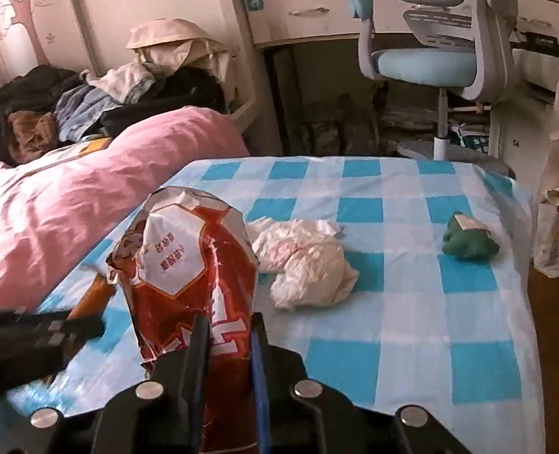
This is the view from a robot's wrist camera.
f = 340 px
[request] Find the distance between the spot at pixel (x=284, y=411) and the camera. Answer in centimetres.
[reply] 7.3
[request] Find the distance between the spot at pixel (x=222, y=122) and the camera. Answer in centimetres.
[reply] 75.7
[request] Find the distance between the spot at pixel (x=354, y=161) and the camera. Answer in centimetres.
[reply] 51.8
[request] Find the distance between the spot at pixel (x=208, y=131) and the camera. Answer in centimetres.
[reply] 71.2
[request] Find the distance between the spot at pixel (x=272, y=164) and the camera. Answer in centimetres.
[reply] 55.0
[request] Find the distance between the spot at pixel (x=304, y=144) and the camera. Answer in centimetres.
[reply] 143.4
